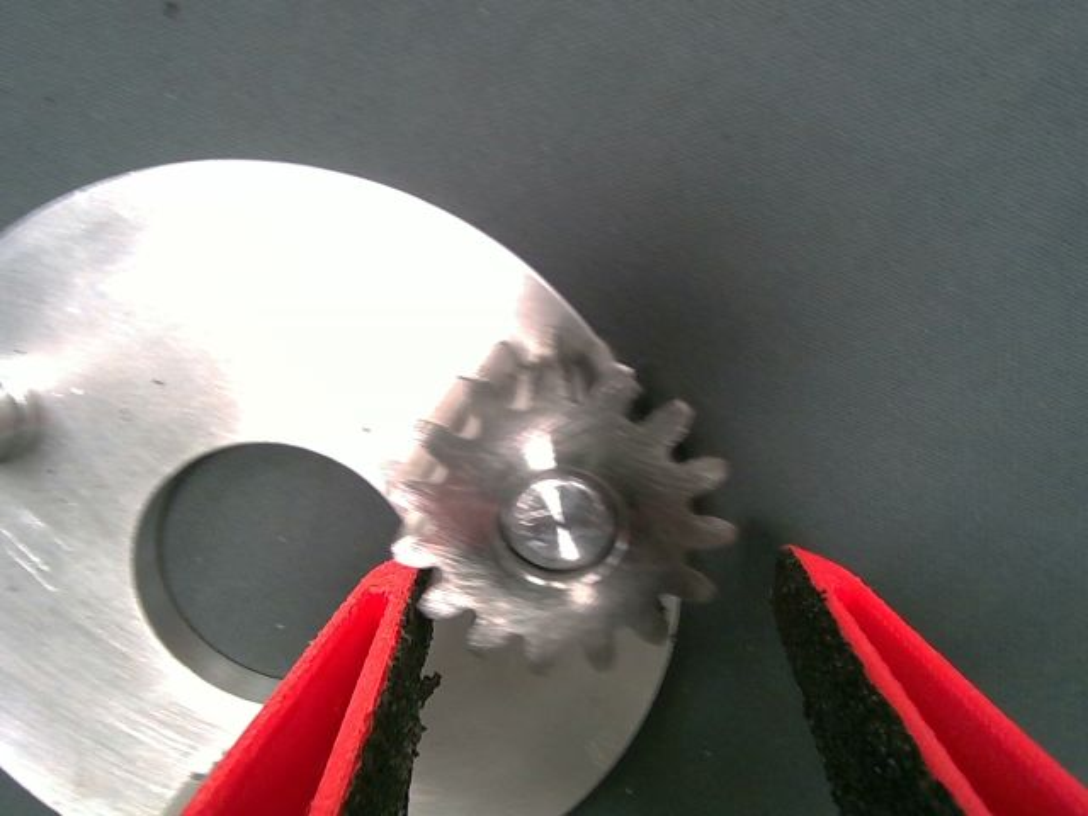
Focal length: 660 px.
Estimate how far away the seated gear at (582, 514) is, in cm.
8.5
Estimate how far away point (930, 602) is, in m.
0.12
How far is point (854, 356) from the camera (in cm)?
10.8
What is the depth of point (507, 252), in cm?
9.9
